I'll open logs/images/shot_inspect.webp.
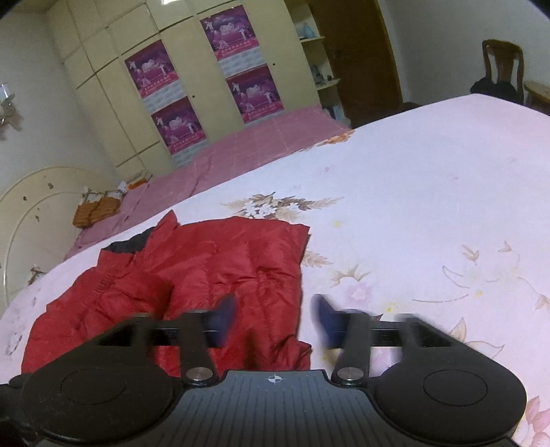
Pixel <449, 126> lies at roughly fifteen inches from the camera.
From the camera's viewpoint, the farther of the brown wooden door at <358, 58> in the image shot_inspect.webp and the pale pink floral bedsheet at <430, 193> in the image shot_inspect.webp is the brown wooden door.
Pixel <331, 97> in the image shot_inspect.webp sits ninety-six inches from the camera.
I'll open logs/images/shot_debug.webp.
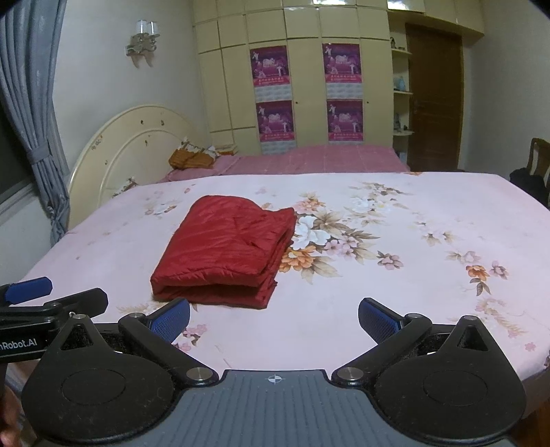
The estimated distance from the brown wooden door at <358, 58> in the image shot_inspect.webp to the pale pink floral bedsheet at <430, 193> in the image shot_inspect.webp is one hundred eleven inches.
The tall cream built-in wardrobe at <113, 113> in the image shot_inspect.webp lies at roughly seventy-four inches from the camera.
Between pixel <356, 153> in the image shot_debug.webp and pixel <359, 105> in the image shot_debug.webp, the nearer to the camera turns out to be pixel <356, 153> in the image shot_debug.webp.
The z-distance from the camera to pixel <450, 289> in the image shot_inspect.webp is seven inches.
